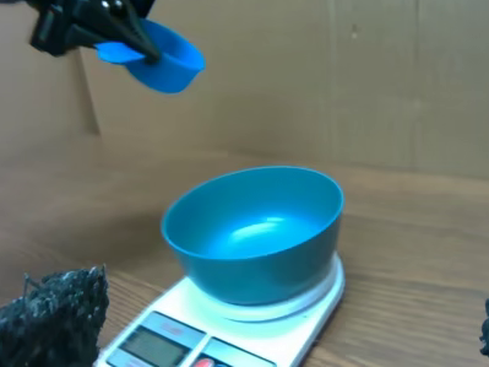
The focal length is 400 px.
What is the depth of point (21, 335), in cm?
6.6
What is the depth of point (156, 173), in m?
0.750
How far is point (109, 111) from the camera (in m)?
0.990
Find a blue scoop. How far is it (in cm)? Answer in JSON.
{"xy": [166, 76], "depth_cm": 39.6}
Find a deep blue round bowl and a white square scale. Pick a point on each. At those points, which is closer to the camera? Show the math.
Deep blue round bowl: pixel (250, 227), depth ≈ 44.5 cm
White square scale: pixel (193, 330), depth ≈ 34.1 cm
Compare the depths: 34.1 < 44.5
Closer: white square scale
